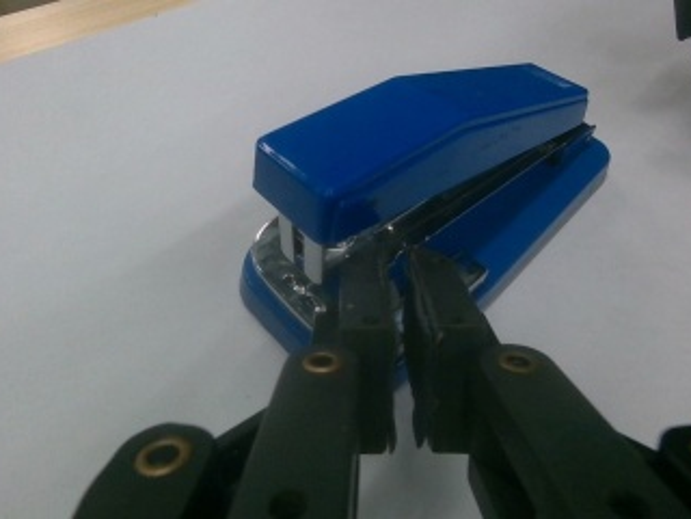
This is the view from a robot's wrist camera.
Input: I'm wondering how far point <471, 161> is from point <279, 48>.
1: 16.0 cm
2: 27.1 cm
Output: 1
Input: Find the depth of point <515, 286>.
1: 8.9 cm
2: 14.1 cm
3: 5.7 cm
Output: 2
Input: For the log: distance between point <515, 286> and point <504, 165>?
1: 2.0 cm
2: 3.6 cm
3: 6.5 cm
Output: 2
Input: Which is further off, point <681, 78> or point <473, 130>?
1: point <681, 78>
2: point <473, 130>
Output: 1
Input: How far do you reckon point <156, 290> is from point <473, 130>?
1: 2.4 cm
2: 9.8 cm
3: 4.9 cm
4: 19.6 cm
Output: 2
